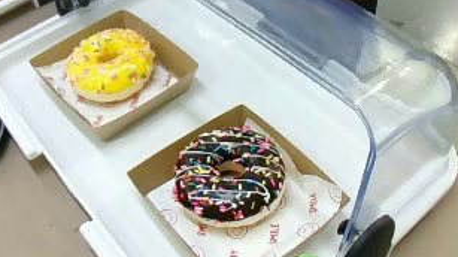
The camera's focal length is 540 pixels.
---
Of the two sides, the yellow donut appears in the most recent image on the left.
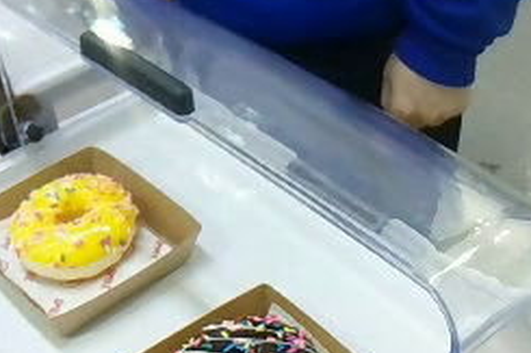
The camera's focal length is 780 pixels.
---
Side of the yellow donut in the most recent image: left.
